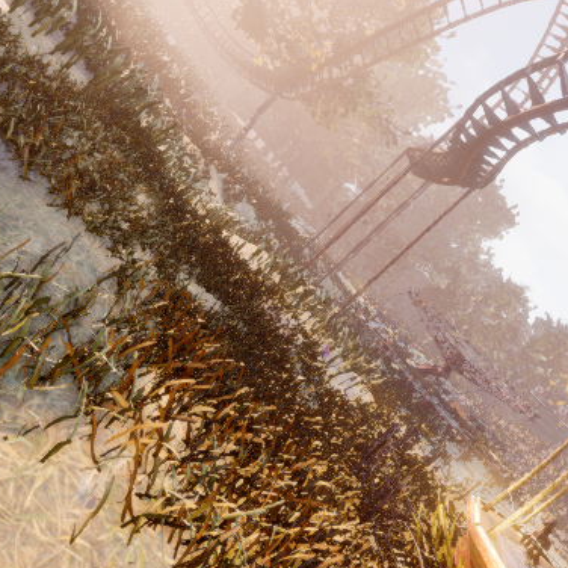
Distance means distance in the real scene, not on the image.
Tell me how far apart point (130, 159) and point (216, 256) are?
4.44m

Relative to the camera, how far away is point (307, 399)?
11148 mm

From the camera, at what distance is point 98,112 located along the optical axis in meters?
8.57

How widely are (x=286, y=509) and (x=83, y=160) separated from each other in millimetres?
4773

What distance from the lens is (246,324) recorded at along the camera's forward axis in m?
9.66

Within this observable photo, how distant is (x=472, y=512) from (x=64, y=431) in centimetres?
885

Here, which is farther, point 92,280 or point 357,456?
point 357,456

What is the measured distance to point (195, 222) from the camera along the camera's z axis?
12.1m

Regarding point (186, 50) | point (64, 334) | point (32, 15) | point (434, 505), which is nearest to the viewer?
point (64, 334)

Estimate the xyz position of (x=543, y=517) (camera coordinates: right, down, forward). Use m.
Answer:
(17.84, 15.94, 35.61)

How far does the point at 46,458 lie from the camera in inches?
94.0

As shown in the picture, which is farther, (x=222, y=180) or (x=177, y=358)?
(x=222, y=180)

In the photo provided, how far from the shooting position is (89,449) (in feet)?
9.01

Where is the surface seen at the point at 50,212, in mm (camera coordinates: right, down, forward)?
(-2258, -707, 4532)

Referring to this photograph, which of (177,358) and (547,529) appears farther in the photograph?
(547,529)

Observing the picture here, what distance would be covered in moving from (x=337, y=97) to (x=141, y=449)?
3768cm

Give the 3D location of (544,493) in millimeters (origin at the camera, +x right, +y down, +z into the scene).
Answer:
(4344, 3455, 8589)

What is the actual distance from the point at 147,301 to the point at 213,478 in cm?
235

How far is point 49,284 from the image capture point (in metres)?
3.60

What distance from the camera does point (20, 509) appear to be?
214cm

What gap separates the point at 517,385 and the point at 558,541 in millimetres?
49155

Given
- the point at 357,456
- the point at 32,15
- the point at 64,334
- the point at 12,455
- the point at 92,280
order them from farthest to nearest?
the point at 357,456 > the point at 32,15 > the point at 92,280 > the point at 64,334 > the point at 12,455

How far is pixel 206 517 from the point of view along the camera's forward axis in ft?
9.27
